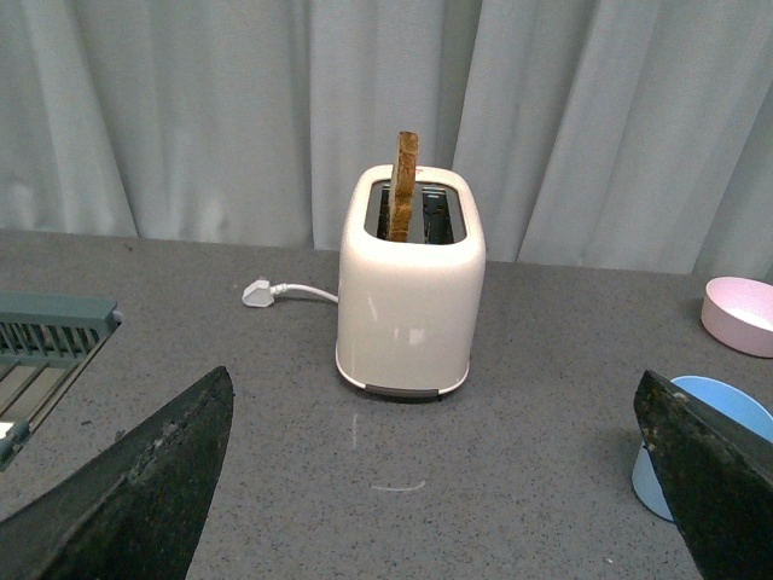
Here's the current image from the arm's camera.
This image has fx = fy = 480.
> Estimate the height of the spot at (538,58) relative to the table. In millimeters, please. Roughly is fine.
280
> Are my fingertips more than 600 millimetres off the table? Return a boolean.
False
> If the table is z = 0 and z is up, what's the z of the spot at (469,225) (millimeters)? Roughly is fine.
164
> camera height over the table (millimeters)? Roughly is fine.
355
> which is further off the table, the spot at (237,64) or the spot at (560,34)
spot at (560,34)
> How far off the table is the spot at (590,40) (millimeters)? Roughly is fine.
305
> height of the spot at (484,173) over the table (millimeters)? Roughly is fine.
134
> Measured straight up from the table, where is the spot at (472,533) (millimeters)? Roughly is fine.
0
